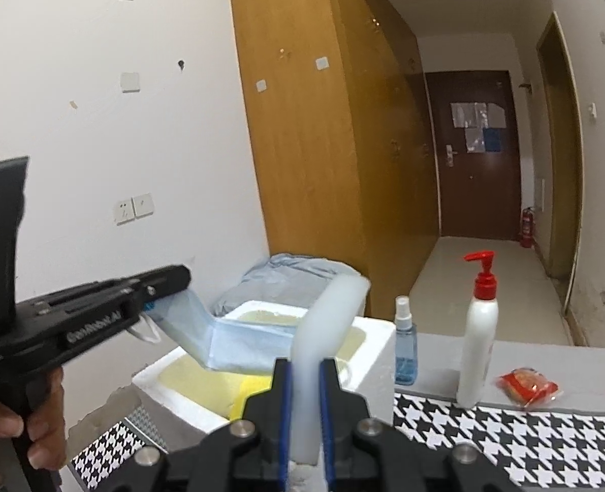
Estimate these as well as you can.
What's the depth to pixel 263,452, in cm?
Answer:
around 6.5 centimeters
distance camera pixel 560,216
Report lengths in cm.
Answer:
around 194.8 centimeters
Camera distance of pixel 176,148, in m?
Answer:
around 1.241 meters
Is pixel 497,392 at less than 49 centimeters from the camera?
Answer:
yes
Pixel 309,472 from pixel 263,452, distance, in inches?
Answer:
around 4.2 inches
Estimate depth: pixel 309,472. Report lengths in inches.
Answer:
around 5.5 inches
